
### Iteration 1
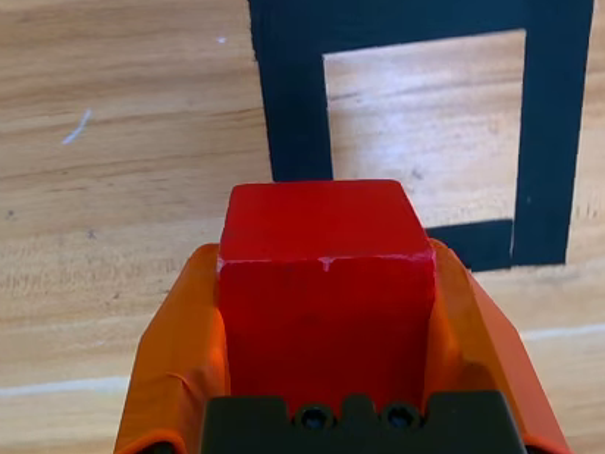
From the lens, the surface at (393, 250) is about 107 mm away.
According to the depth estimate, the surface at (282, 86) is 179 mm from the camera.
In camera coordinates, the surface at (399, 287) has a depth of 108 mm.

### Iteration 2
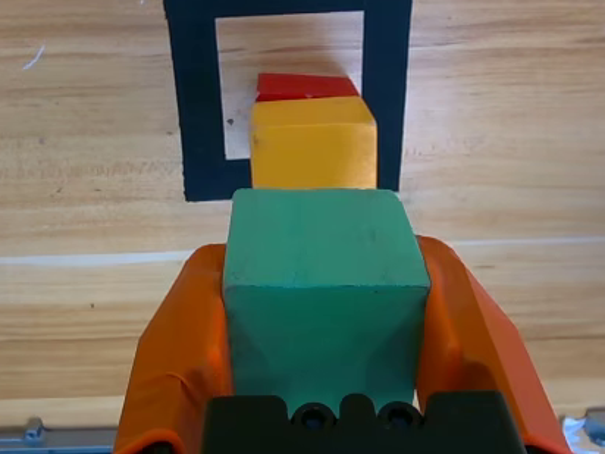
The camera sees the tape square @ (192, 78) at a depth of 250 mm.

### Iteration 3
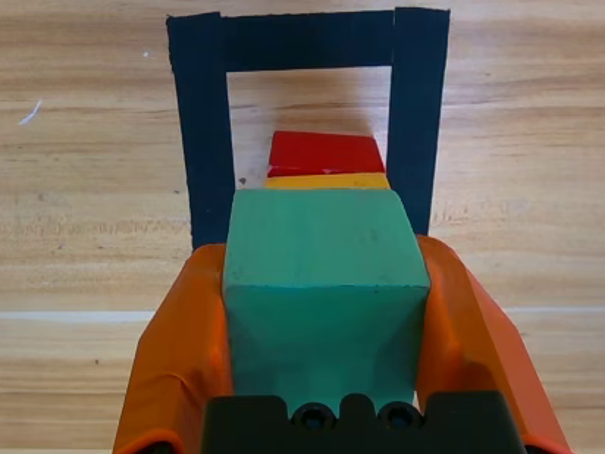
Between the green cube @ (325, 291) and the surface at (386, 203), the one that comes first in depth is the green cube @ (325, 291).
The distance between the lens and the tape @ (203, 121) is 227 mm.
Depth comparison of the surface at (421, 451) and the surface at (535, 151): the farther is the surface at (535, 151).
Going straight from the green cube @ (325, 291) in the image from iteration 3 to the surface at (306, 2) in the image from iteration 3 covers 131 mm.
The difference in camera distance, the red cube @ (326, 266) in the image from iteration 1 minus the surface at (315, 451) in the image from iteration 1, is 33 mm.
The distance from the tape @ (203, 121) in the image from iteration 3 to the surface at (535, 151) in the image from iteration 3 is 132 mm.
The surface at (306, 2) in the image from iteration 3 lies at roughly 207 mm from the camera.
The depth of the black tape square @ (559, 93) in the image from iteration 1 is 186 mm.
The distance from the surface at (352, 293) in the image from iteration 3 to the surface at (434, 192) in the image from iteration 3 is 135 mm.
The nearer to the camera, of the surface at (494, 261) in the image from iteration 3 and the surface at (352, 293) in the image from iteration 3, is the surface at (352, 293) in the image from iteration 3.
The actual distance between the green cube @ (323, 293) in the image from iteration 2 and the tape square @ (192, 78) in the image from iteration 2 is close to 164 mm.
